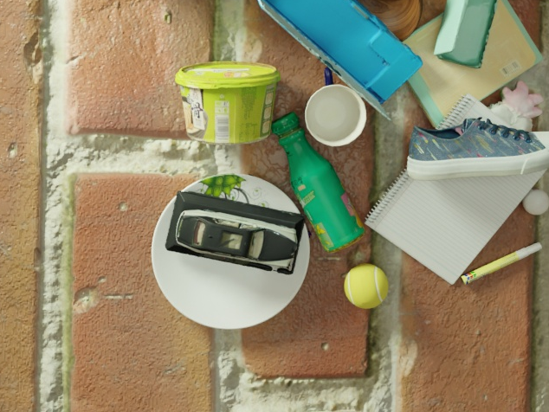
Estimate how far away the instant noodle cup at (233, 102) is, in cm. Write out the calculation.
Edges: (174, 78), (280, 78)
Actual span across the view ≈ 14.9 cm
Apparent span = 280 - 174 = 106 px
Focal length ≈ 790 px
Depth = focal length * actual span / apparent span = 790 * 14.9 / 106 = 111.0 cm
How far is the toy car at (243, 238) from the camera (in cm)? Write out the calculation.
Edges: (170, 219), (299, 245)
Actual span across the view ≈ 18.6 cm
Apparent span = sqrt((299 - 170)^2 + (245 - 219)^2) = 132 px
Depth = focal length * actual span / apparent span = 790 * 18.6 / 132 = 111.3 cm
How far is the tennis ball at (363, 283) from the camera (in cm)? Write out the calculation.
Edges: (366, 263), (366, 309)
Actual span across the view ≈ 6.7 cm
Apparent span = 309 - 263 = 46 px
Depth = focal length * actual span / apparent span = 790 * 6.7 / 46 = 115.1 cm
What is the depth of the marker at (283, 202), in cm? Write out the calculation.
Edges: (246, 181), (309, 228)
Actual span across the view ≈ 11.7 cm
Apparent span = sqrt((309 - 246)^2 + (228 - 181)^2) = 79 px
Depth = focal length * actual span / apparent span = 790 * 11.7 / 79 = 117.0 cm
